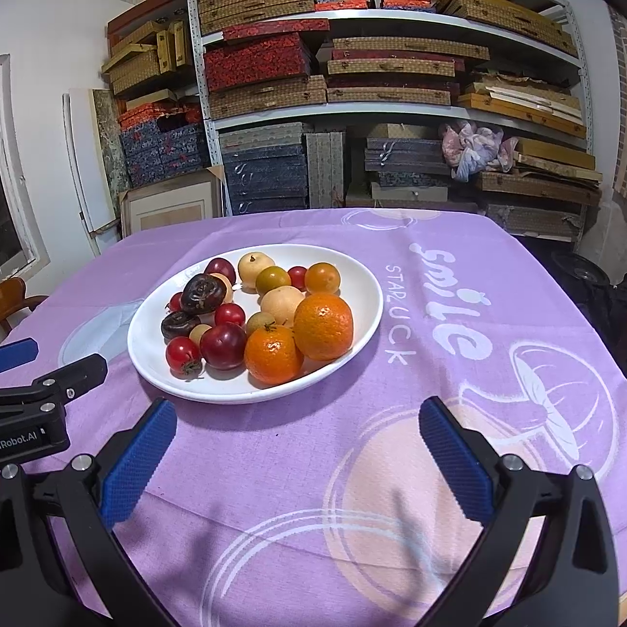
If the yellow-orange round fruit at (324, 316) tows the cherry tomato at (182, 353) behind it, which way is the pair heading in the image, left or right?

right

Looking at a transparency of this image from its reverse side, is the cherry tomato at (182, 353) to the right or left?

right

